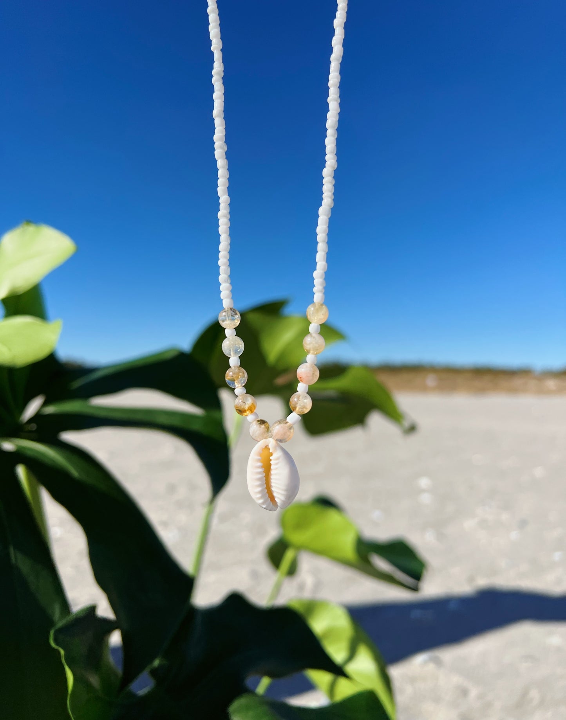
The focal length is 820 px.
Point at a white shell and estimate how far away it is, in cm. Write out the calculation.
Pixel: (276, 476)
Endpoints: (266, 438), (276, 509)
Apparent size = sqrt((276 - 266)^2 + (509 - 438)^2) = 72 px
Real size ≈ 2.2 cm
Depth = focal length * real size / apparent size = 820 * 2.2 / 72 = 25.1 cm
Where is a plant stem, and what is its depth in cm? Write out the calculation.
Pixel: (210, 512)
Endpoints: (189, 598), (239, 415)
Apparent size = sqrt((239 - 189)^2 + (598 - 415)^2) = 190 px
Real size ≈ 7.8 cm
Depth = focal length * real size / apparent size = 820 * 7.8 / 190 = 33.7 cm
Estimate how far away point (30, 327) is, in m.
0.254
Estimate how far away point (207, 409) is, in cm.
29.9
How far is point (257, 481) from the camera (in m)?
0.254
